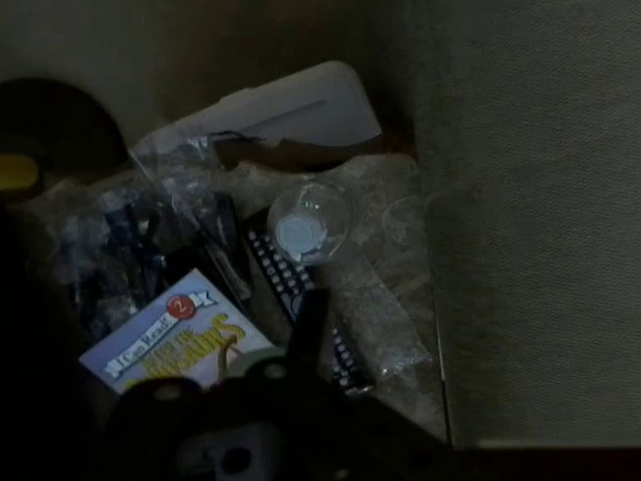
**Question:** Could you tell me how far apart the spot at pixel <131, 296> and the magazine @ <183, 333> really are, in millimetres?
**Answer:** 73 mm.

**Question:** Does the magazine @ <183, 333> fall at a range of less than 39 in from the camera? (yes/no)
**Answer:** Yes.

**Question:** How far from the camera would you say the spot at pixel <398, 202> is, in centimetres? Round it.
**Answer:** 59 cm.

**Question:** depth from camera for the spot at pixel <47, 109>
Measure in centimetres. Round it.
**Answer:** 121 cm.

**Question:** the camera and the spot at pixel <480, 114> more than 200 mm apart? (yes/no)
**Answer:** Yes.

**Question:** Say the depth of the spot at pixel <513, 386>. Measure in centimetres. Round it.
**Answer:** 46 cm.

